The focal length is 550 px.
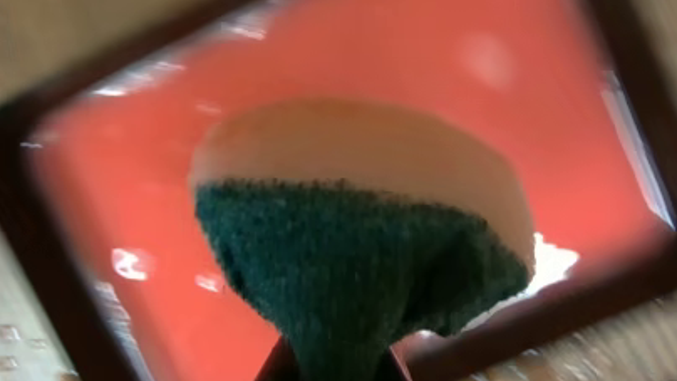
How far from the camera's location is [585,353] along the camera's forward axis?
0.265m

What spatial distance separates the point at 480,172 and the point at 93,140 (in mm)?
179

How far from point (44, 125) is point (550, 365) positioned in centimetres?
26.5

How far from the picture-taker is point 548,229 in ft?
0.816

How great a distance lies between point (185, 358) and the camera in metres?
0.268

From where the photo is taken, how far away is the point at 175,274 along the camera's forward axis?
261 mm

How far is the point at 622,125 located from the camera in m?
0.238

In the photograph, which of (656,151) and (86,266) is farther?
(86,266)

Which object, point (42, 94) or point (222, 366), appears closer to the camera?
point (42, 94)

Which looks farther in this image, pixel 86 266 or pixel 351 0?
pixel 86 266

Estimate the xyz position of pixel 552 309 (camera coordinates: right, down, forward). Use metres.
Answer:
(0.100, 0.056, 0.260)

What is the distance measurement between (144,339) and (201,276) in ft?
0.144

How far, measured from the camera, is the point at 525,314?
0.261 metres

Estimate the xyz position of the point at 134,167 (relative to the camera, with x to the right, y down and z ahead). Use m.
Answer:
(-0.095, -0.011, 0.253)

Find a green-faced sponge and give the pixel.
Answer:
[362,259]

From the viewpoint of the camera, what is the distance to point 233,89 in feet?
0.802

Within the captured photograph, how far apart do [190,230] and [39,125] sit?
85mm

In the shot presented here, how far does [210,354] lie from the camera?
0.267 meters
